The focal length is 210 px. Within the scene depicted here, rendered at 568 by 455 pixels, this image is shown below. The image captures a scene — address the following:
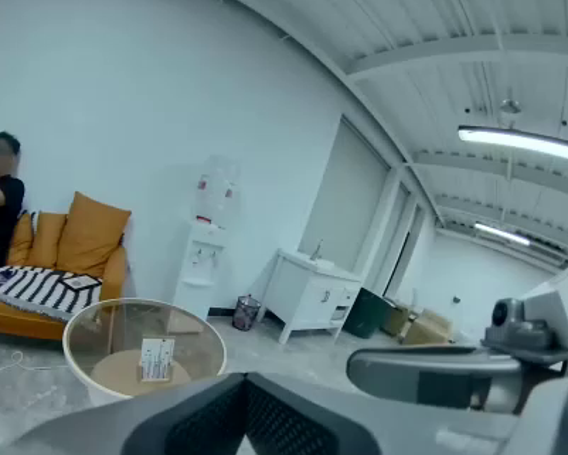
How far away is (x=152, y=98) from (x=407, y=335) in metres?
3.84

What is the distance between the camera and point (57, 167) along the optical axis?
86.2 centimetres

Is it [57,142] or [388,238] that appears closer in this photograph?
[57,142]

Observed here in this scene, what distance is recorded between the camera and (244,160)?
5.439ft

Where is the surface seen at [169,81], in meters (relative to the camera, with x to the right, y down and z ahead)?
(-0.727, -1.045, 1.226)

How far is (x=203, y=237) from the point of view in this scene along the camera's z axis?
126.7 cm

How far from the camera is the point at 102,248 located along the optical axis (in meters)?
0.96

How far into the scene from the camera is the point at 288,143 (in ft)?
6.19

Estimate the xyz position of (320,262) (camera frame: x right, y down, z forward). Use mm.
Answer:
(408, 381, 2348)

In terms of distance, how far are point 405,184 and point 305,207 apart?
7.930 feet

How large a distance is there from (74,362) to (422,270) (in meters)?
5.71

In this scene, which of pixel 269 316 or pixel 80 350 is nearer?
pixel 80 350

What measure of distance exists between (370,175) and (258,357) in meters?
2.67

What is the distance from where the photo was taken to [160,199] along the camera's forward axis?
131.6 centimetres

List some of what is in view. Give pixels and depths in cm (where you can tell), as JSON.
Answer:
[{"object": "orange sofa", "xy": [84, 237], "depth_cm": 90.1}, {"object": "water dispenser", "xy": [208, 237]}, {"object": "white cabinet", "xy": [316, 295], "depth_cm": 182.2}, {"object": "table", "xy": [84, 364]}]

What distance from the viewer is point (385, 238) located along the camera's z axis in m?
3.57

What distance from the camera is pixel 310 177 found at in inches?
82.82

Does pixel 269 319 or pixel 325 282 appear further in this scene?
pixel 269 319
